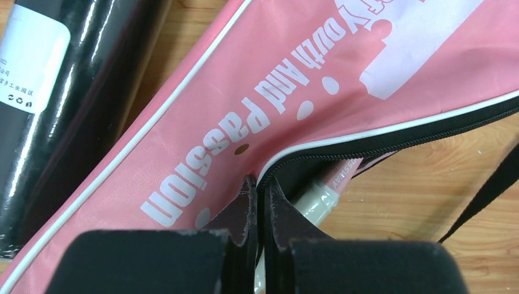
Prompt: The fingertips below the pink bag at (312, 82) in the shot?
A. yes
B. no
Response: A

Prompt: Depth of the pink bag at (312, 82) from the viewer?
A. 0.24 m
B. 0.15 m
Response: B

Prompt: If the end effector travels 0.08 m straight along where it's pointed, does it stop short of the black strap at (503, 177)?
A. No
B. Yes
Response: A

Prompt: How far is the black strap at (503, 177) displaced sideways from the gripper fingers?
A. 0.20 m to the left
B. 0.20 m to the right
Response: B

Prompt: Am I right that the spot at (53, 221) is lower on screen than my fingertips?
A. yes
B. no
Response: A

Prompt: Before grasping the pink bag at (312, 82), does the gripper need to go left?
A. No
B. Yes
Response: A

